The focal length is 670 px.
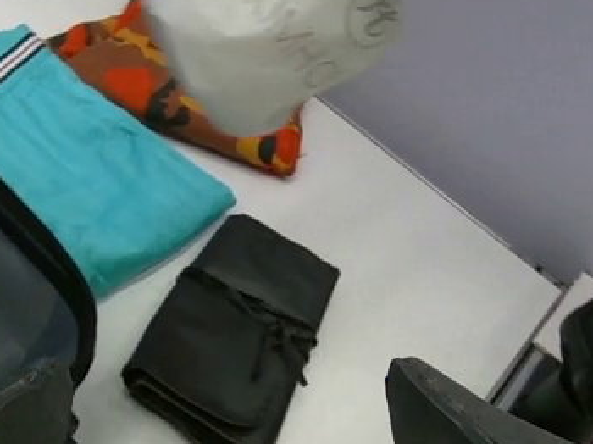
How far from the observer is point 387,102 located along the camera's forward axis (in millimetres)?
925

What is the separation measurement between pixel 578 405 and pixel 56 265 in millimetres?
422

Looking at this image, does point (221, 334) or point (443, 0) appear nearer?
point (221, 334)

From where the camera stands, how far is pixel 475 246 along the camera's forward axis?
0.799 m

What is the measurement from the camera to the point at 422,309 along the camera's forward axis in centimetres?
67.2

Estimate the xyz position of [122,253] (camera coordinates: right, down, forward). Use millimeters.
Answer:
(-139, 25, 523)

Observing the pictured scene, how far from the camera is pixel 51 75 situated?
0.632 meters

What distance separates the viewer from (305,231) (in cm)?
68.8

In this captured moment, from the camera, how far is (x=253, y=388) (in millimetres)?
481

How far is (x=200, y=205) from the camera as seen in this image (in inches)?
24.11

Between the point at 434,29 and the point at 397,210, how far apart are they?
23.9cm

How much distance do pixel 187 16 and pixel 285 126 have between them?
0.430 m

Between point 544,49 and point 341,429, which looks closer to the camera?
point 341,429

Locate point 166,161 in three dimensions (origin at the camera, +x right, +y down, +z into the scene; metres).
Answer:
(-0.124, -0.056, 0.633)

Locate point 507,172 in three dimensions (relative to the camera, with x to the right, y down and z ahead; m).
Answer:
(0.264, -0.061, 0.861)

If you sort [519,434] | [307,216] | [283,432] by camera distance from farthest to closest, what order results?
[307,216] → [283,432] → [519,434]

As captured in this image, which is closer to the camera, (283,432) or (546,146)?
(283,432)

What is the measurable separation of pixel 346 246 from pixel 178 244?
193 millimetres

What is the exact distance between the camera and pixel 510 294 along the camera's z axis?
75.3cm

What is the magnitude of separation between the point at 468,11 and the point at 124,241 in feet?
1.708

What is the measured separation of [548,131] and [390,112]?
20.6 cm

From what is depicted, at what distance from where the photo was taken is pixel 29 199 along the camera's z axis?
52.8 centimetres

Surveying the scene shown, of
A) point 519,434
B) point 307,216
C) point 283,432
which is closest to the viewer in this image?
point 519,434
